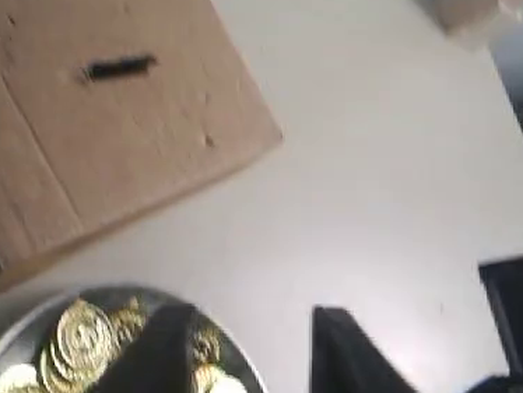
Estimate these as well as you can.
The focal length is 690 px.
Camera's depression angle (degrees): 38 deg
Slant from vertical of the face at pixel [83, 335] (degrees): 85 deg
